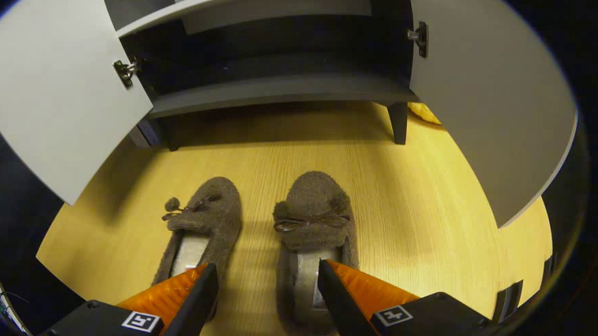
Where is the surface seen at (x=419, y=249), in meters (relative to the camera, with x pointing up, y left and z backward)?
(-0.118, -0.165, -0.242)

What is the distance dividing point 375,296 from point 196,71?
595 mm

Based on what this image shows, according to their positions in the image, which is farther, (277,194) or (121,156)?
(121,156)

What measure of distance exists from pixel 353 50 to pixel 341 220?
0.49 meters

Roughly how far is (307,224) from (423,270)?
176 mm

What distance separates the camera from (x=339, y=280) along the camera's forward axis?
11.8 cm

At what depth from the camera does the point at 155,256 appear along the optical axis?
0.814 feet

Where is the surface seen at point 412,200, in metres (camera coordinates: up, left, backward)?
(-0.052, -0.175, -0.297)

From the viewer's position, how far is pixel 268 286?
8.91 inches

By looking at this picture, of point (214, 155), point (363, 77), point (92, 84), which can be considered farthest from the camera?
point (214, 155)

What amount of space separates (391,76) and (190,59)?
1.648ft

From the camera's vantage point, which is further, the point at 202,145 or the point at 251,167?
the point at 202,145

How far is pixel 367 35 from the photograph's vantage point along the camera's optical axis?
456mm

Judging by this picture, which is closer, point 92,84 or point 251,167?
point 92,84

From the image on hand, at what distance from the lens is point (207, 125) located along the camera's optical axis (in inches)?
19.06

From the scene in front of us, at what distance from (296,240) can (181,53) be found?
0.55 metres

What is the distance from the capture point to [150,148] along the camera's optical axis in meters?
0.45

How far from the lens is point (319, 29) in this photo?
1.506 ft

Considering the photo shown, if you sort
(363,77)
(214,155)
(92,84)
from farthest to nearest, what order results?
(214,155)
(363,77)
(92,84)

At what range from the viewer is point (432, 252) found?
23.4 cm

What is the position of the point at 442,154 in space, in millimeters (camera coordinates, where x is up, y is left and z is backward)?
(31, -283, -360)

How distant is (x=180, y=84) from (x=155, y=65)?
85mm

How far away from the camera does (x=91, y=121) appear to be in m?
0.19
